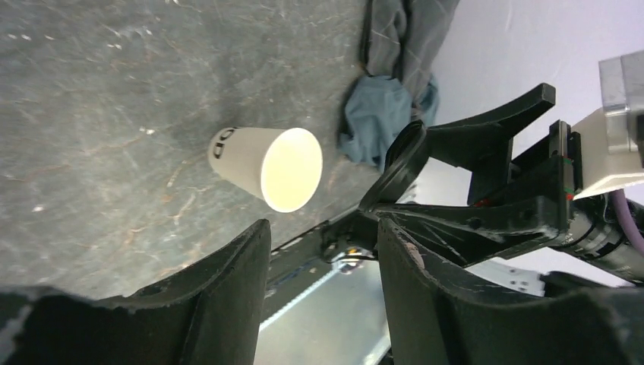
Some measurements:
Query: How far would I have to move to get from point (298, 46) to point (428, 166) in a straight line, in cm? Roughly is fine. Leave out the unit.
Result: 54
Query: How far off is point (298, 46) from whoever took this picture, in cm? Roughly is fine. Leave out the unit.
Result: 45
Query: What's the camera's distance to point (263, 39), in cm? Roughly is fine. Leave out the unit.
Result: 40
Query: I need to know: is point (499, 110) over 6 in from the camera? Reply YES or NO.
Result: YES
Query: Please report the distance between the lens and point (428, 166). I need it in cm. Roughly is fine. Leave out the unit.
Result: 87
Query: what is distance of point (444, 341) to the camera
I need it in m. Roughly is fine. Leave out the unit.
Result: 0.07
